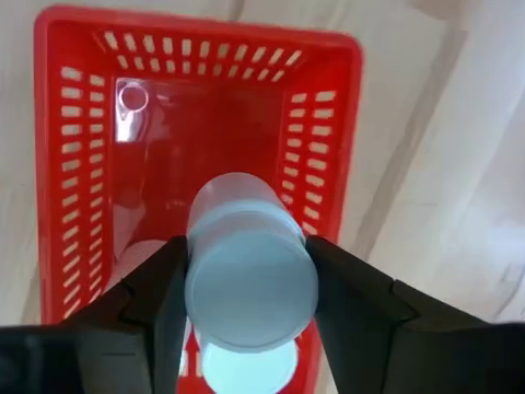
The end effector points straight at the red basket at (200,142) after shifting two centimetres to the left and two centimetres up.
Looking through the camera, the red basket at (200,142) is about eighteen centimetres away.
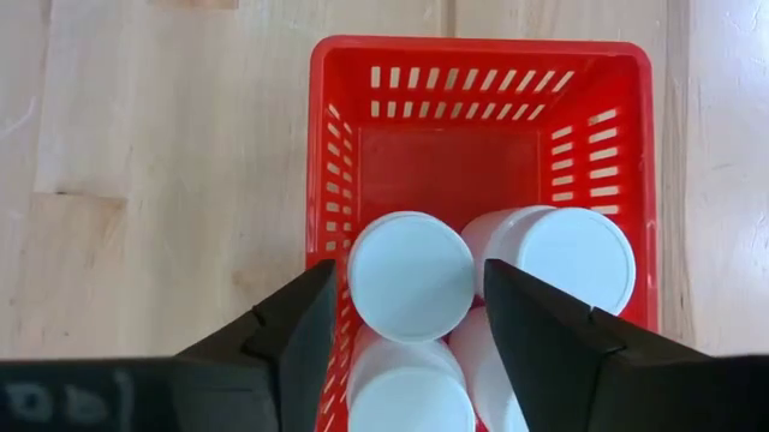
The end effector points straight at the red basket at (481,72) after shifting two centimetres to the right and five centimetres up.
Looking through the camera, the red basket at (481,72) is about fourteen centimetres away.
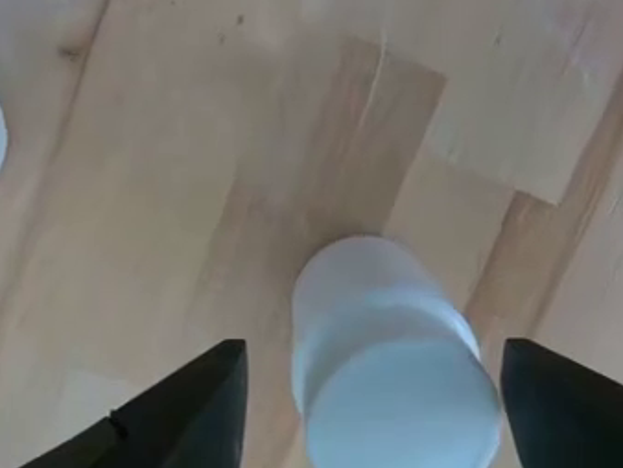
Looking through the camera, the upright pill bottle at (389,384) is about ten centimetres away.
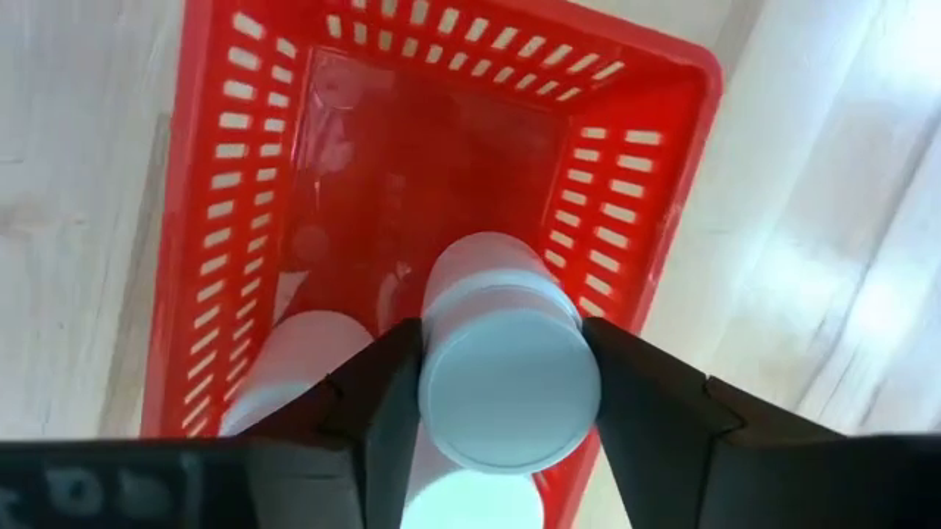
Looking through the camera, the white pill bottle at (506,385) is about nine centimetres away.
